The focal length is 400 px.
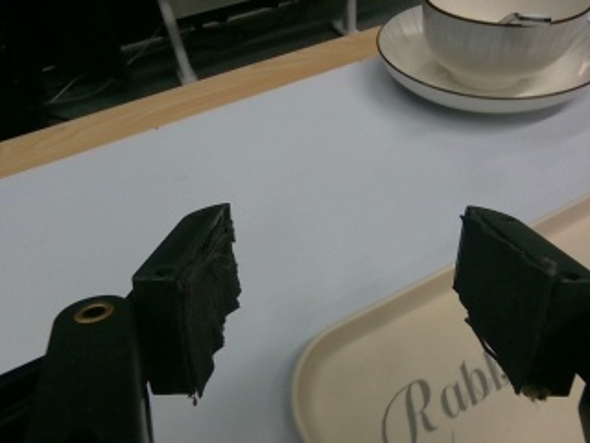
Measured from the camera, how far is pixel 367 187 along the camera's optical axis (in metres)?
0.27

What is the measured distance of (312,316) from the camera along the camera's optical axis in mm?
208

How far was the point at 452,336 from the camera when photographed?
0.19 meters

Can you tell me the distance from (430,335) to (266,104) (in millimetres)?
240

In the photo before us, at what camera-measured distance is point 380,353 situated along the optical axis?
0.19 meters

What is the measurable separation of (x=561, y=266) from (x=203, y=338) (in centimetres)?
6.9

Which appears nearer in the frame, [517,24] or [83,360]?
[83,360]

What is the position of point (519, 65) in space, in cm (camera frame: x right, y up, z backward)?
(15.5, 10.8, -26.9)

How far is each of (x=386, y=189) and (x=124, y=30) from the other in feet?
6.54

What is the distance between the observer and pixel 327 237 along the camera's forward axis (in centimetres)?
24.3

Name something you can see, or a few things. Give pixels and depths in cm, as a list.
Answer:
- cup (500, 43): 25.6 cm

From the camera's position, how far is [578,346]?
0.233 feet

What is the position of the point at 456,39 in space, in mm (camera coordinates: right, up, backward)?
(112, 126, -273)

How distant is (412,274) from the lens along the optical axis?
21.8 centimetres

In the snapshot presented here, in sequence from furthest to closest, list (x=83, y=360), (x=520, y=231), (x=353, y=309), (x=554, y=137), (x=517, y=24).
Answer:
(x=554, y=137)
(x=517, y=24)
(x=353, y=309)
(x=520, y=231)
(x=83, y=360)

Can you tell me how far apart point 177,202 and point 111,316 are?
218mm

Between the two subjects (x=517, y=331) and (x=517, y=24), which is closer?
(x=517, y=331)

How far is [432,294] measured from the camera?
0.20 meters
